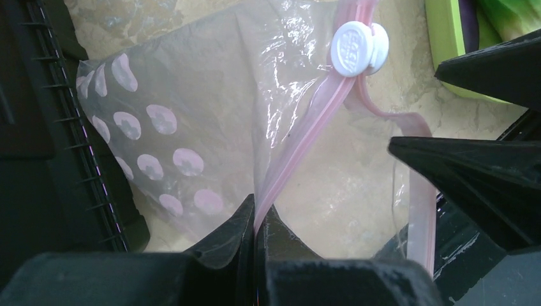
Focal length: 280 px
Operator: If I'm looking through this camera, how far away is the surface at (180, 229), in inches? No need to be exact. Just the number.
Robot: 14
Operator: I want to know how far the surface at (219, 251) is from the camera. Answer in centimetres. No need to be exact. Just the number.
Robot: 7
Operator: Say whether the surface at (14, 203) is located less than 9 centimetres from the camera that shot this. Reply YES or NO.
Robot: NO
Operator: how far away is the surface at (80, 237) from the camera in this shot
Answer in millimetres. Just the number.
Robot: 225
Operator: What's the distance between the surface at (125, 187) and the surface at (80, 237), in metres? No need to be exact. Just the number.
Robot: 0.11
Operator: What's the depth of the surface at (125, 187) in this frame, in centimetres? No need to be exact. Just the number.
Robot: 33
